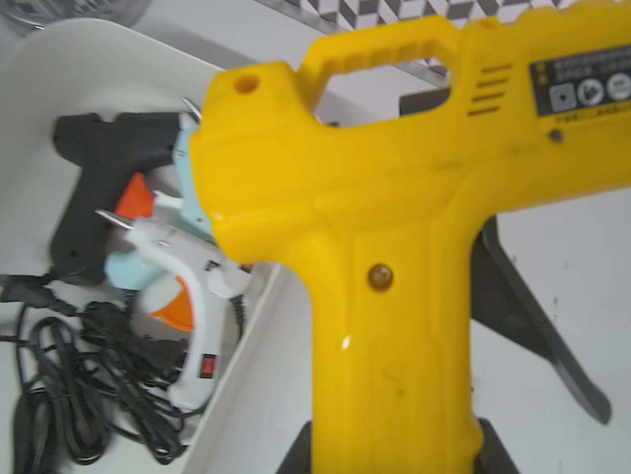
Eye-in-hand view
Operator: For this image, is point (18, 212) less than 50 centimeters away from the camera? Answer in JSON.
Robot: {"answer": true}
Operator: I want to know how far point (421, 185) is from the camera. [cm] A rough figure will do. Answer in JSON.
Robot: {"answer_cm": 7}
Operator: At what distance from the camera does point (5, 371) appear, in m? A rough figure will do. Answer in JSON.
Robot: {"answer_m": 0.32}
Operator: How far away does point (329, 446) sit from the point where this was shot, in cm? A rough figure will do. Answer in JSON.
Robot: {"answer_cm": 7}
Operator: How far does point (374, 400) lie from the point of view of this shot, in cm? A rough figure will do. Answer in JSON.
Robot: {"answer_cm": 7}
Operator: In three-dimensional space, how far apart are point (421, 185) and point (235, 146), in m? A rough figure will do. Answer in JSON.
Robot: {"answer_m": 0.04}
